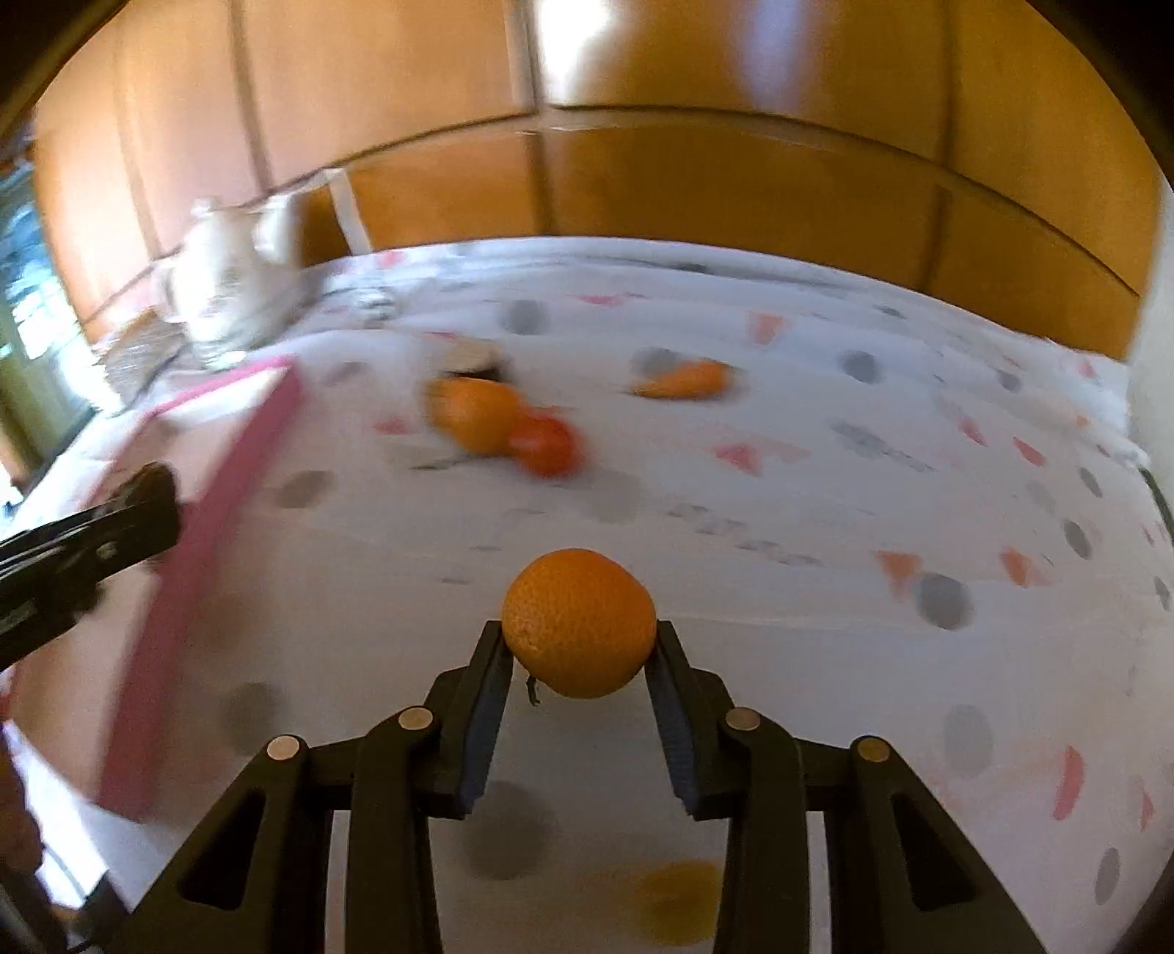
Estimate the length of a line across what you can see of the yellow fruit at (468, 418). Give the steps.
Actual size ≈ 3.3 cm
Edge pixels: (461, 447), (479, 379)
Size in the image = sqrt((479 - 461)^2 + (447 - 379)^2) = 70 px
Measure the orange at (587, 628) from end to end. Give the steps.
Actual size ≈ 3.8 cm
Edge pixels: (515, 580), (642, 664)
Size in the image = sqrt((642 - 515)^2 + (664 - 580)^2) = 152 px
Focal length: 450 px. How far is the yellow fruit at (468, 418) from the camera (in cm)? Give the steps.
Distance = focal length * actual size / size in the image = 450 * 3.3 / 70 = 21.2 cm
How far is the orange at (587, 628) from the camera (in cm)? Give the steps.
Distance = focal length * actual size / size in the image = 450 * 3.8 / 152 = 11.2 cm
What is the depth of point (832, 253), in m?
0.327
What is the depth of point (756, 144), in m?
0.275
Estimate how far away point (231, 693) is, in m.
0.130
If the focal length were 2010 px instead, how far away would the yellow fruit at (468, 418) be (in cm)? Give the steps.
Distance = focal length * actual size / size in the image = 2010 * 3.3 / 70 = 94.8 cm
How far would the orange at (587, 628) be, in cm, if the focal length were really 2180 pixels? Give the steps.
Distance = focal length * actual size / size in the image = 2180 * 3.8 / 152 = 54.5 cm
